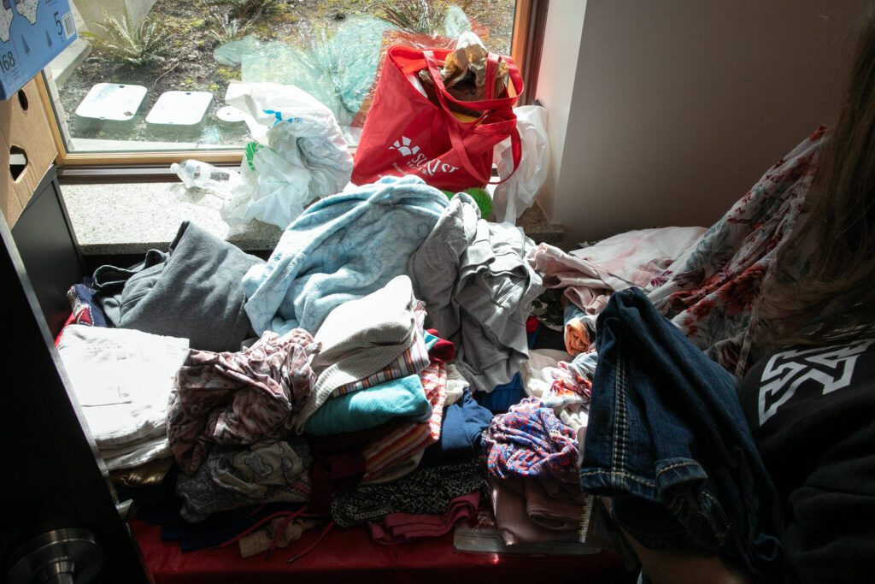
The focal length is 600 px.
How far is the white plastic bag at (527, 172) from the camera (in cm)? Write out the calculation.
Opposite edges: (516, 107), (514, 224)
True size ≈ 30.2 cm
Size in pixels = sqrt((516 - 514)^2 + (224 - 107)^2) = 117 px
Depth = focal length * true size / size in pixels = 600 * 30.2 / 117 = 154.9 cm
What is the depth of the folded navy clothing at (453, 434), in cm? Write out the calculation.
Opposite edges: (467, 391), (433, 467)
True size ≈ 14.5 cm
Size in pixels = sqrt((467 - 433)^2 + (467 - 391)^2) = 83 px
Depth = focal length * true size / size in pixels = 600 * 14.5 / 83 = 104.8 cm
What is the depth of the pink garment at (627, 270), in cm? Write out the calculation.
Opposite edges: (534, 254), (705, 231)
True size ≈ 38.6 cm
Size in pixels = sqrt((705 - 534)^2 + (254 - 231)^2) = 173 px
Depth = focal length * true size / size in pixels = 600 * 38.6 / 173 = 133.9 cm
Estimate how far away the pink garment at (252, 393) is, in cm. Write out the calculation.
Opposite edges: (169, 402), (307, 402)
True size ≈ 22.4 cm
Size in pixels = 307 - 169 = 138 px
Depth = focal length * true size / size in pixels = 600 * 22.4 / 138 = 97.4 cm
